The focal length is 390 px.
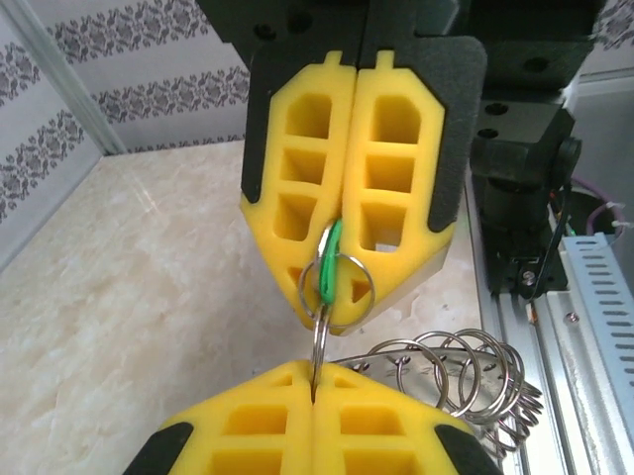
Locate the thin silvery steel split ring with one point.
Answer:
[318, 341]

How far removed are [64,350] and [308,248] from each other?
0.501 m

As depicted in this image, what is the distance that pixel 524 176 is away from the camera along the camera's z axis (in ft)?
1.107

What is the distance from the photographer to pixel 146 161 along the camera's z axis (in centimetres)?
76.5

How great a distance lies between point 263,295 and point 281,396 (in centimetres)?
38.8

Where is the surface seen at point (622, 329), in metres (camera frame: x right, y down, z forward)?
(0.269, 0.076, 0.332)

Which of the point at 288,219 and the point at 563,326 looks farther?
the point at 563,326

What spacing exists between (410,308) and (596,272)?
18.1 cm

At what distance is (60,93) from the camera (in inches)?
30.68

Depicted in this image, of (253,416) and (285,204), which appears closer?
(253,416)

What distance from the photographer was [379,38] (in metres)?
0.083

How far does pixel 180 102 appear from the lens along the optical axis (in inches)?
30.62

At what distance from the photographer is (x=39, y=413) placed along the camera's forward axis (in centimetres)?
41.9

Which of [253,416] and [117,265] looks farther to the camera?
[117,265]

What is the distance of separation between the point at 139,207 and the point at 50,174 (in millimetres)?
252

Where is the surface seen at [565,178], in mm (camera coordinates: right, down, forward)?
(222, -54, 337)

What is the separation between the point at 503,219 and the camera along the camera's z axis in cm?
40.2

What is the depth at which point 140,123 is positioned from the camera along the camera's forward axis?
0.833m
